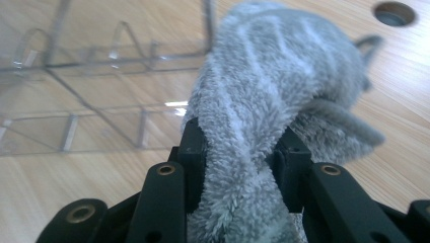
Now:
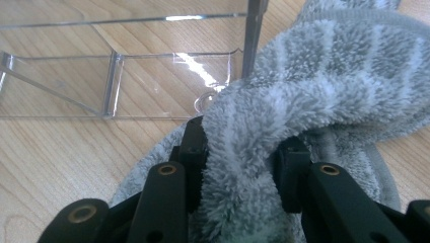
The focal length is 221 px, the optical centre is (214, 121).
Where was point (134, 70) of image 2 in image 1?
[155, 119]
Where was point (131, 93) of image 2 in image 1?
[153, 134]
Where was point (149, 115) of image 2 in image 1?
[165, 147]
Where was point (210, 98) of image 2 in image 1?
hidden
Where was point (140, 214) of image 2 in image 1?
on the gripper
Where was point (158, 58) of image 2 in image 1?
[169, 110]
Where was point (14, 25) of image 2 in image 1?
[76, 92]
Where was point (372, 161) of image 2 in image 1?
hidden
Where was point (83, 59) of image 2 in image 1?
[122, 113]
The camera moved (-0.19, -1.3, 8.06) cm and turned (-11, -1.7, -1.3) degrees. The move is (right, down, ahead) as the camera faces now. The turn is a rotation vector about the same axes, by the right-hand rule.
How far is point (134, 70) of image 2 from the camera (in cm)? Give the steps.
Same point in image 1: (155, 119)
Lens distortion: small
Corrected for the turn = (155, 119) rotated by (11, 1.7, 1.3) degrees = (161, 75)
Disparity in x = 161 − 134 = 27 px
Pixels from centre = 161 − 214 = -53 px
Depth = (focal length × move right − pixels from centre × move ahead) / disparity = (221 × (-0.19) − (-53) × 8.06) / 27 = (-41.99 − (-427.18)) / 27 = 385.19 / 27 = 14.3 cm
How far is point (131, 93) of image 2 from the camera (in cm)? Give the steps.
Same point in image 1: (153, 134)
Lens distortion: small
Corrected for the turn = (153, 134) rotated by (11, 1.7, 1.3) degrees = (160, 90)
Disparity in x = 160 − 131 = 29 px
Pixels from centre = 160 − 214 = -54 px
Depth = (focal length × move right − pixels from centre × move ahead) / disparity = (221 × (-0.19) − (-54) × 8.06) / 29 = (-41.99 − (-435.24)) / 29 = 393.25 / 29 = 13.6 cm
